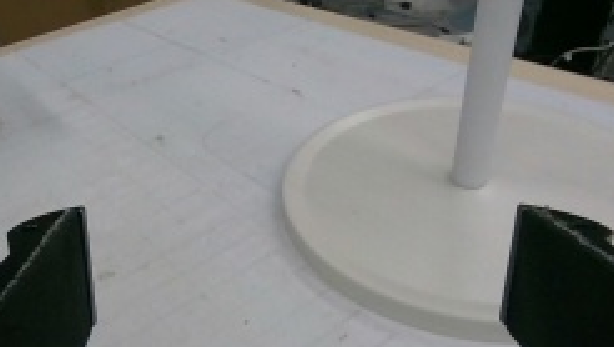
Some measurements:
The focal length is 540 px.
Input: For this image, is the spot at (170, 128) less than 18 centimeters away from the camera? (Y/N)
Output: N
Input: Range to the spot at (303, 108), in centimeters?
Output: 41.7 centimeters
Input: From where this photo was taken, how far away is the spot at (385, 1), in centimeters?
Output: 272.1 centimeters
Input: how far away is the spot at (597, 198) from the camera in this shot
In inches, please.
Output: 11.7 inches
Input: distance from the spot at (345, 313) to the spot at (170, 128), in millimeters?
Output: 224 millimeters
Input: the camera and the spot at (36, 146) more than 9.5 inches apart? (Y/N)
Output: Y
